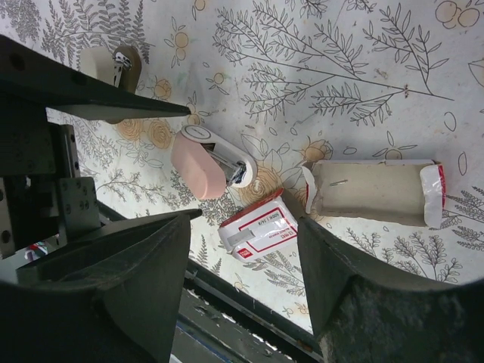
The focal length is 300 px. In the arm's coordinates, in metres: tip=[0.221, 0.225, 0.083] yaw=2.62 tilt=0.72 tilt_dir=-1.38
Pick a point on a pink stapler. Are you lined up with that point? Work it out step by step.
Pink stapler: pixel (209, 162)
Where the gripper would land if lowered vertically: (299, 177)
Offset right in the picture ≈ -0.049 m
Offset up in the picture ≈ 0.015 m
Picture right, in the arm's axes = (cos(yaw), sin(yaw)) = (cos(2.62), sin(2.62)) = (-0.867, 0.498)
Picture up, in the arm's axes = (-sin(yaw), cos(yaw)) = (-0.498, -0.867)
Move = offset right × picture right + offset up × picture up = -0.049 × (-0.867, 0.498) + 0.015 × (-0.498, -0.867) = (0.035, -0.037) m
Goal = tip + move = (0.221, 0.225) + (0.035, -0.037) = (0.256, 0.188) m
Distance to move = √(0.035² + (-0.037)²) = 0.051 m
Lined up (within 0.02 m)? 0.051 ≥ 0.02, so no
